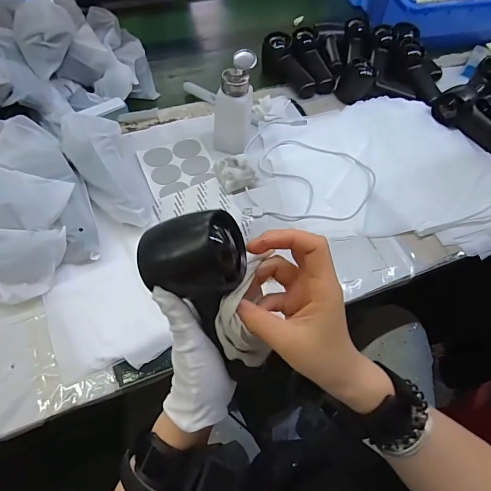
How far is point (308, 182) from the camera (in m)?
0.536
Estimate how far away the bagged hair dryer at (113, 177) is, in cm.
48.6
